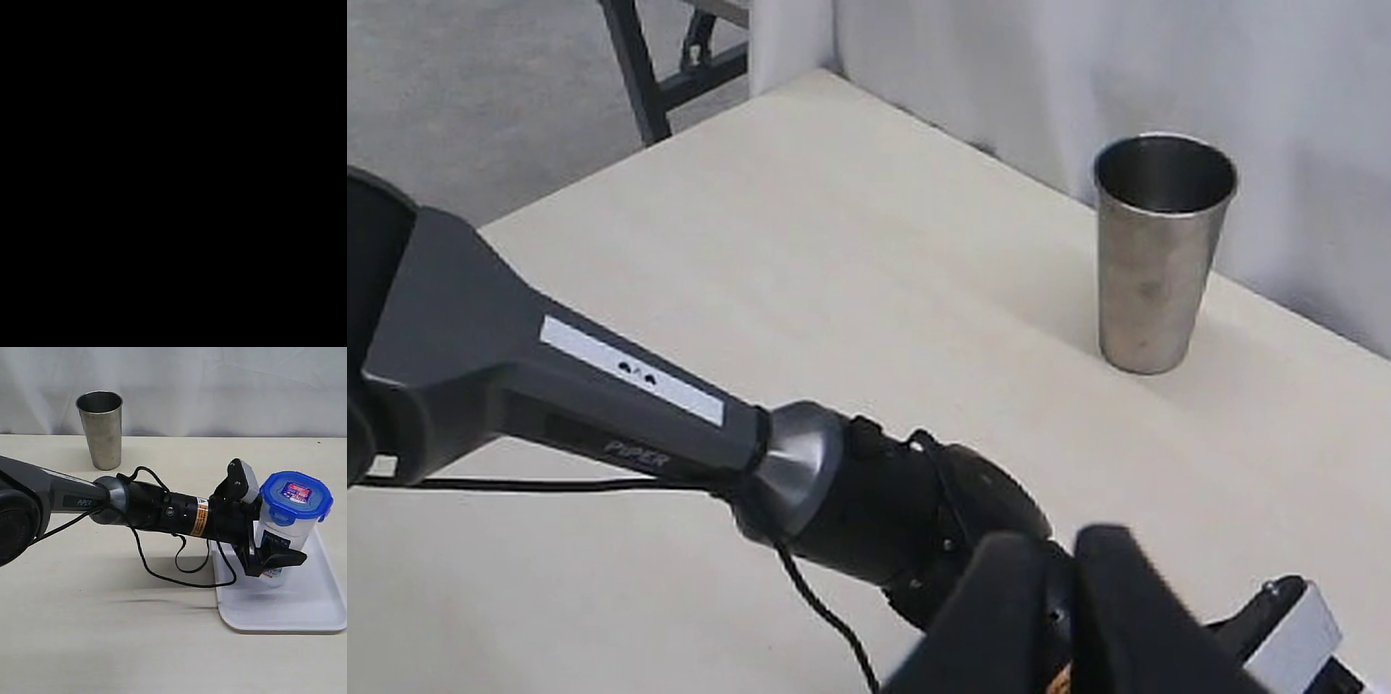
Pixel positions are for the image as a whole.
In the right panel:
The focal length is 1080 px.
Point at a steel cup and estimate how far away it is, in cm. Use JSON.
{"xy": [1160, 253], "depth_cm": 65.5}
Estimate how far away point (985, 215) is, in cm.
86.8
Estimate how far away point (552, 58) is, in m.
2.634
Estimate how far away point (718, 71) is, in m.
1.536
